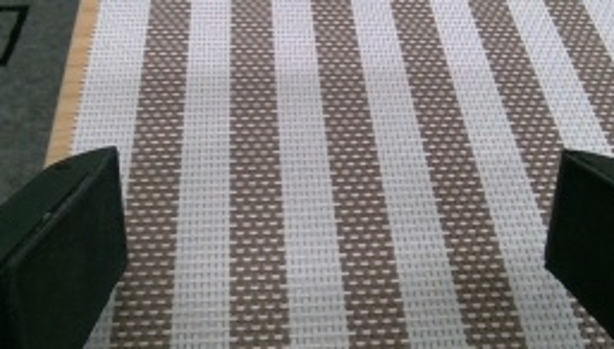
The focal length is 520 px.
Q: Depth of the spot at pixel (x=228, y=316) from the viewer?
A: Depth: 10.1 centimetres.
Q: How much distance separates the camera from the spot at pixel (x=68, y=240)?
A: It's roughly 7.1 centimetres from the lens.
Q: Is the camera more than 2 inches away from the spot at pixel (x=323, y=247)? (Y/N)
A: Y
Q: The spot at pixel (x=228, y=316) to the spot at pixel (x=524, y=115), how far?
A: Approximately 8.5 centimetres.
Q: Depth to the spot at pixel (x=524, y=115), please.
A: Approximately 12.8 centimetres.
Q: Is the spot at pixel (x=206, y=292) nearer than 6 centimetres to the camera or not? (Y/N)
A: N
